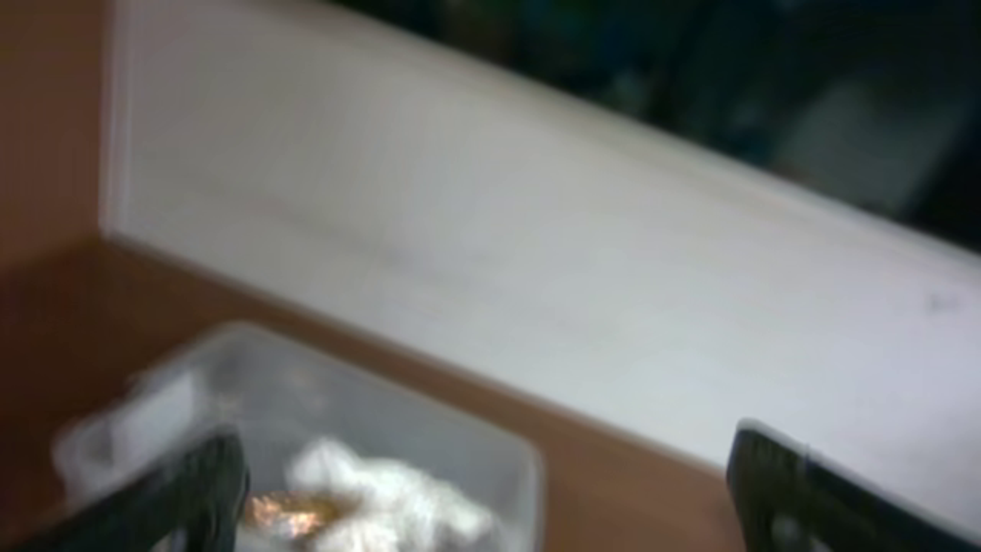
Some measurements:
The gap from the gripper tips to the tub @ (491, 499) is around 16.9 inches.
